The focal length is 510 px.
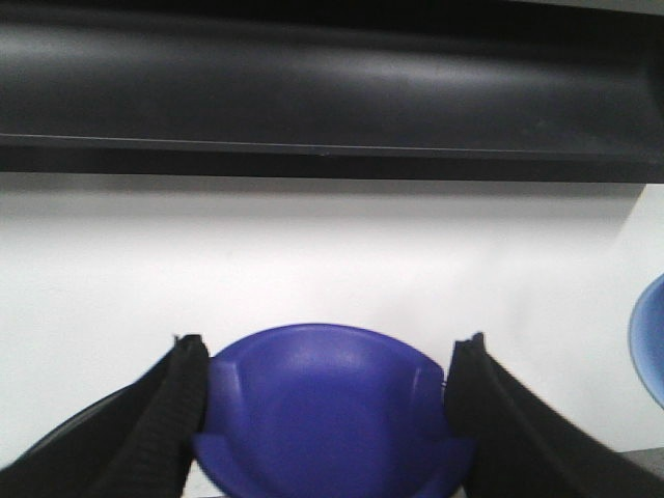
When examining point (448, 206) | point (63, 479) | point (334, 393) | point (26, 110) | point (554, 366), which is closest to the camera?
point (63, 479)

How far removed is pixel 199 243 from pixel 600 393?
0.42 meters

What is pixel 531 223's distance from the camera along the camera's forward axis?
0.45 metres

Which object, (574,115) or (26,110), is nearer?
(26,110)

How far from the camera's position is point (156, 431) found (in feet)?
0.26

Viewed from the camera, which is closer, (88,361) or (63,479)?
(63,479)

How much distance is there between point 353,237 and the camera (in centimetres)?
42.7

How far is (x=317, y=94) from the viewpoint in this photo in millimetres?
346

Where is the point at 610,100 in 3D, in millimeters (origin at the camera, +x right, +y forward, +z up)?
(215, 400, 99)

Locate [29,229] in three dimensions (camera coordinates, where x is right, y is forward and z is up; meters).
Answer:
(-0.221, 0.377, -0.001)

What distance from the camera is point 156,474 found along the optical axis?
8.2 centimetres

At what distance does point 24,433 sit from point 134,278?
6.43 inches

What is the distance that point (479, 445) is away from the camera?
9.6cm

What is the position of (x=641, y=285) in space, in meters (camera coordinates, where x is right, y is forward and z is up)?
(0.294, 0.492, -0.055)

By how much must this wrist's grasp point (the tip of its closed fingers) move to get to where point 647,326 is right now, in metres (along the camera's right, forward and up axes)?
(0.152, 0.132, -0.014)

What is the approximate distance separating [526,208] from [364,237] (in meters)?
0.15

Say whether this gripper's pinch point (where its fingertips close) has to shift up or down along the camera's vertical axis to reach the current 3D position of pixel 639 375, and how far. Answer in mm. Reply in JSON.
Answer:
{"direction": "down", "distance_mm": 38}

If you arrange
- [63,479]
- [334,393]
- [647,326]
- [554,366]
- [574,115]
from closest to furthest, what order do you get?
[63,479], [334,393], [647,326], [574,115], [554,366]

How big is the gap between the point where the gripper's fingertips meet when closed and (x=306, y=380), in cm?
1.0

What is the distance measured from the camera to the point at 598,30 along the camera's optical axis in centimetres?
38.7

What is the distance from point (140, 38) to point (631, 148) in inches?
14.22

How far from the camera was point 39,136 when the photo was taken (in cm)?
29.7

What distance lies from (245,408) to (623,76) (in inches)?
16.36

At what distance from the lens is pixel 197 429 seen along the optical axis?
10.4cm

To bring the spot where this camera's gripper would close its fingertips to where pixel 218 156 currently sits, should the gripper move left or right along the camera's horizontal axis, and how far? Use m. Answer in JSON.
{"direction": "left", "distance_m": 0.071}

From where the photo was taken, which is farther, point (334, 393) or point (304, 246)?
point (304, 246)

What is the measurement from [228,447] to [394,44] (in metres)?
0.32
